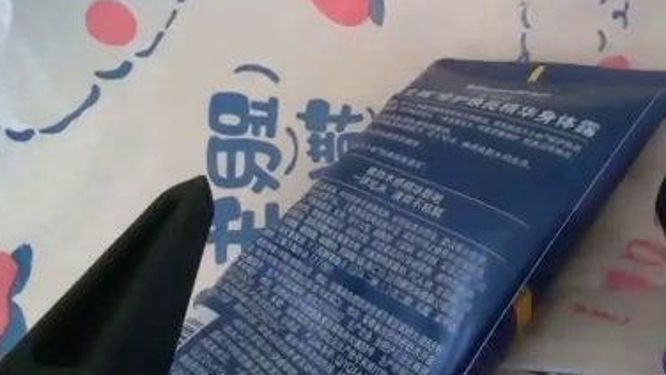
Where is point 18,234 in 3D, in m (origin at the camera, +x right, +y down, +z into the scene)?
(-0.080, 0.012, 0.158)

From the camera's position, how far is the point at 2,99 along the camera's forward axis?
0.156 meters

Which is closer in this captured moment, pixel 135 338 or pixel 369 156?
pixel 135 338

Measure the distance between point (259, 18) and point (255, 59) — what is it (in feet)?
0.044

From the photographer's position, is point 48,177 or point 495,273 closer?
point 495,273

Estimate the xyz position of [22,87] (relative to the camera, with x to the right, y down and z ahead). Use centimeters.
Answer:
(-7.9, -2.5, 16.0)

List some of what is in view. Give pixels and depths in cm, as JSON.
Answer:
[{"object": "dark blue tube", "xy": [434, 324], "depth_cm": 12.6}]

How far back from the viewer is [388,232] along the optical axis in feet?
0.481

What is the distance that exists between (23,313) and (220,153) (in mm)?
70

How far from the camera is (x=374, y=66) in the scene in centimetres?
20.7

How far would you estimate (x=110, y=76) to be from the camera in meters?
0.176

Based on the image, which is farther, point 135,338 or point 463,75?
point 463,75

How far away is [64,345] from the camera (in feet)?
0.267

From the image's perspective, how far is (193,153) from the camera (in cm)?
18.6

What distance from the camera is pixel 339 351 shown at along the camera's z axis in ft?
0.423

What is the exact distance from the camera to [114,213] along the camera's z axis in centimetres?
17.2

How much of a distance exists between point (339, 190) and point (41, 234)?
0.079 m

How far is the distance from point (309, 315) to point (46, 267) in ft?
0.246
